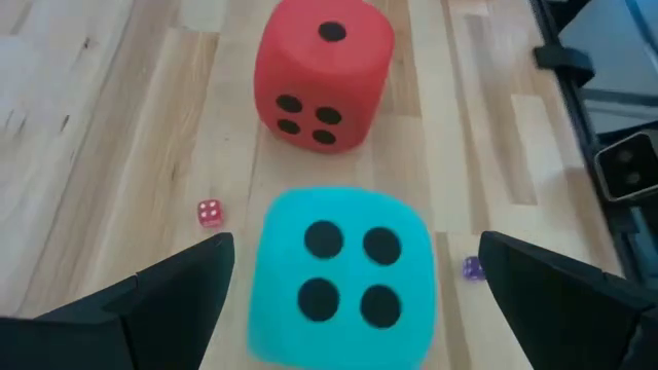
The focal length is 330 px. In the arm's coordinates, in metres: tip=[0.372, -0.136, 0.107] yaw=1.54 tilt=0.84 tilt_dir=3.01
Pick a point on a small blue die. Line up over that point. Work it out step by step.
Small blue die: at (343, 309)
Spot straight below the gripper: (346, 271)
Gap right in the picture ≈ -0.002 m
Gap up in the picture ≈ -0.015 m
Picture right, in the arm's axes = (cos(yaw), sin(yaw)) = (cos(1.54), sin(1.54)) = (0.031, 1.000)
Picture up, in the arm's axes = (-sin(yaw), cos(yaw)) = (-1.000, 0.031)
Move = gap right × picture right + gap up × picture up = -0.002 × (0.031, 1.000) + (-0.015) × (-1.000, 0.031) = (0.015, -0.002) m
Target = tip + move = (0.372, -0.136) + (0.015, -0.002) = (0.387, -0.138) m
Length of the move = √(0.015² + (-0.002)²) = 0.015 m
Lined up before moving (within 0.02 m)? 0.015 < 0.02, so yes
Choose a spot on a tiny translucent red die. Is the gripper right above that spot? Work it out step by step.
Tiny translucent red die: at (209, 210)
Spot straight below the gripper: (346, 271)
Gap right in the picture ≈ -0.079 m
Gap up in the picture ≈ 0.053 m
Picture right, in the arm's axes = (cos(yaw), sin(yaw)) = (cos(1.54), sin(1.54)) = (0.031, 1.000)
Picture up, in the arm's axes = (-sin(yaw), cos(yaw)) = (-1.000, 0.031)
Move = gap right × picture right + gap up × picture up = -0.079 × (0.031, 1.000) + 0.053 × (-1.000, 0.031) = (-0.055, -0.077) m
Target = tip + move = (0.372, -0.136) + (-0.055, -0.077) = (0.317, -0.213) m
Length of the move = √((-0.055)² + (-0.077)²) = 0.095 m
Lined up (within 0.02 m)? 0.095 ≥ 0.02, so no
